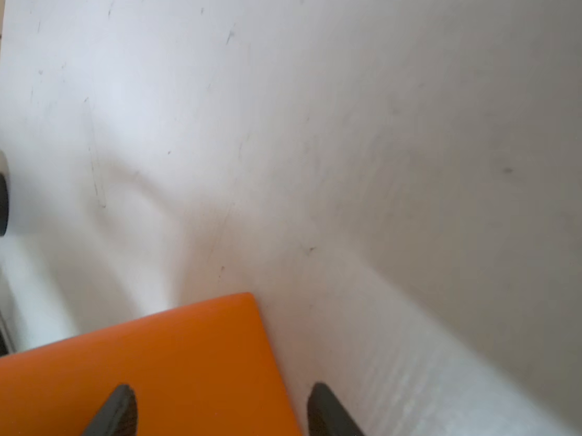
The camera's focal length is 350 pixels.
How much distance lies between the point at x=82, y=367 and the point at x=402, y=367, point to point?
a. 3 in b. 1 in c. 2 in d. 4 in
d
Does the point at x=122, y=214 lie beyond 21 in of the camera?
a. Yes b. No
b
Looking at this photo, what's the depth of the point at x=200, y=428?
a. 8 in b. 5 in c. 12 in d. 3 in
b
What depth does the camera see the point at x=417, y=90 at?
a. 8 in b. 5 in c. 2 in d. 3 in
b
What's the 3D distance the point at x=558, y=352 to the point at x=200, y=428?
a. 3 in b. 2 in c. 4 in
c
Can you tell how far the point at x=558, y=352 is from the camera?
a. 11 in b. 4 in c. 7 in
b
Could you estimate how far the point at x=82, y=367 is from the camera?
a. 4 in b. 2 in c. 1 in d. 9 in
a
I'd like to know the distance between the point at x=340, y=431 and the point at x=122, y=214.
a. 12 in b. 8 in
b
